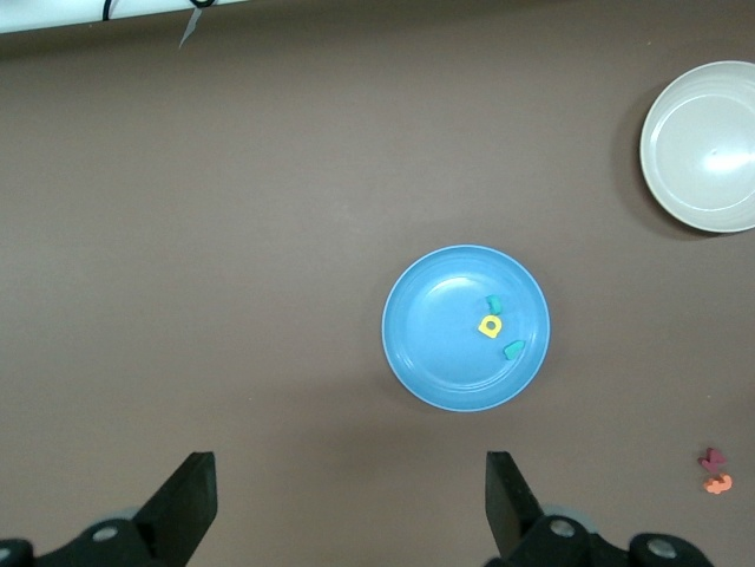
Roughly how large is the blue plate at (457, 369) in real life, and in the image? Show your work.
Actual size ≈ 19.6 cm
Opposite edges: (382, 327), (549, 327)
Apparent size = 549 − 382 = 167 px
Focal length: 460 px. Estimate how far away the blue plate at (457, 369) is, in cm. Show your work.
Distance = focal length × actual size / apparent size = 460 × 19.6 / 167 = 54.0 cm
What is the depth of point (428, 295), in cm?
55.5
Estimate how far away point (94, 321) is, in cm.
57.1
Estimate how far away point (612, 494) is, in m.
0.56
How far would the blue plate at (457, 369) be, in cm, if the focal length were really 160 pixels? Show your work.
Distance = focal length × actual size / apparent size = 160 × 19.6 / 167 = 18.8 cm
